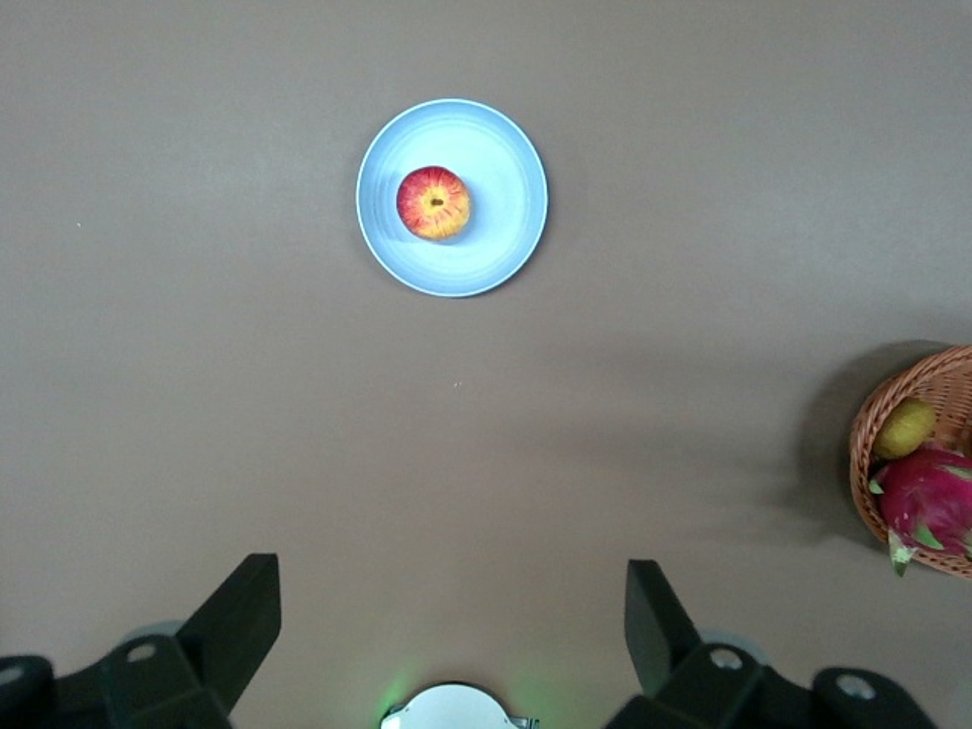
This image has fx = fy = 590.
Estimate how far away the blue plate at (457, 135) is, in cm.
60.2
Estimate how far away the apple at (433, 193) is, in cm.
56.6
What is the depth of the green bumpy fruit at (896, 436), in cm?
58.2
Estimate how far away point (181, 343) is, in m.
0.671
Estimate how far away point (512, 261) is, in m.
0.626
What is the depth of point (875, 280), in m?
0.640
